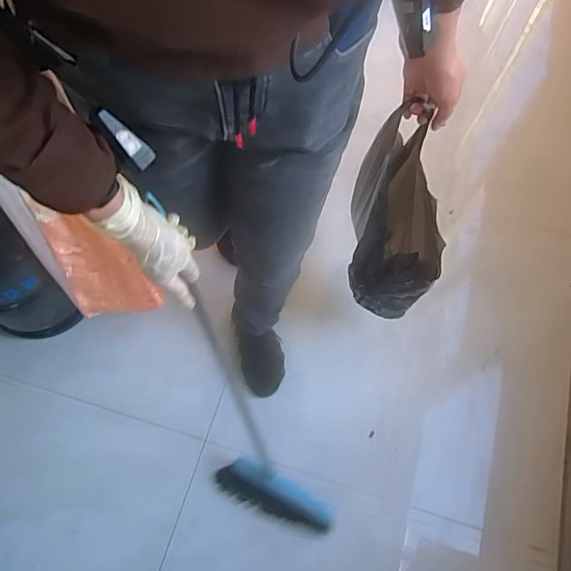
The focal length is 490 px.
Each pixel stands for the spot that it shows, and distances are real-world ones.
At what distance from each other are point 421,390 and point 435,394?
0.035 m

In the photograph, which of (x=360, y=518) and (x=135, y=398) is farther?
(x=135, y=398)

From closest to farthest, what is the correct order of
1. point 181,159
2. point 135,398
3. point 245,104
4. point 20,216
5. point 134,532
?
point 245,104 → point 181,159 → point 20,216 → point 134,532 → point 135,398

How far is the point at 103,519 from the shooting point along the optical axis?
41.02 inches

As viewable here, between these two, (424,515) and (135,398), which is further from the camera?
(135,398)

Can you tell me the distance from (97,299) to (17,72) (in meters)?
0.693

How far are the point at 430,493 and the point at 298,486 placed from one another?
0.282m

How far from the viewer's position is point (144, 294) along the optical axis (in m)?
1.018

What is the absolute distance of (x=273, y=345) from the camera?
1128mm

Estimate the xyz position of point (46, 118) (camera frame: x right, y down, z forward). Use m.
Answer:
(-0.188, -0.132, 0.385)

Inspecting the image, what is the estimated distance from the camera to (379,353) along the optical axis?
3.765 ft

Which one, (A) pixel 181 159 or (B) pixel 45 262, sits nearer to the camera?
(A) pixel 181 159

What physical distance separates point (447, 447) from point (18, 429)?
3.180ft

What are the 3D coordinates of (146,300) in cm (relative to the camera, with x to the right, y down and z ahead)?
(-29.5, 3.2, 103.8)

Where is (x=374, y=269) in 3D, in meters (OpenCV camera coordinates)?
(0.164, -0.030, 0.902)

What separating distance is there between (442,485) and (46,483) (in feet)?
2.833

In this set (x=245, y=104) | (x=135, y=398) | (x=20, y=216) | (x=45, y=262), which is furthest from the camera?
(x=135, y=398)

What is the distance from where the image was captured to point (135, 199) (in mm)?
491

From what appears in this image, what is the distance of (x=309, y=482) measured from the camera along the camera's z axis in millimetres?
1048

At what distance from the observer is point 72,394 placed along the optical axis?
1.161 m

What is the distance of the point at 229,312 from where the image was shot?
1.139m

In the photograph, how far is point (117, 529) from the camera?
102.9 centimetres

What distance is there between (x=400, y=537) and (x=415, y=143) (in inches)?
31.09
